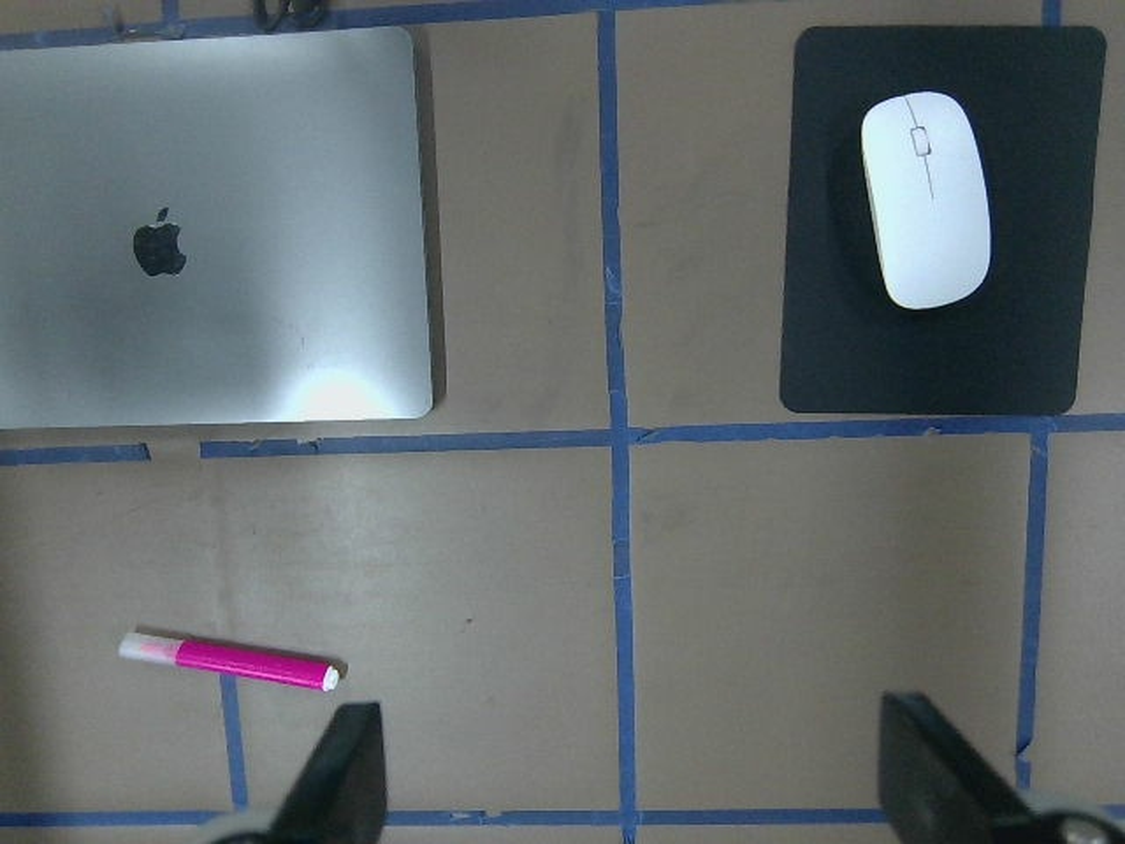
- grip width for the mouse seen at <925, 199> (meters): 0.060
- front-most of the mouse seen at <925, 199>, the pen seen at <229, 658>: mouse
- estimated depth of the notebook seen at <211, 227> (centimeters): 46.4
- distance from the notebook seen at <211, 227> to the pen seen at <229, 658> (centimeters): 25.8
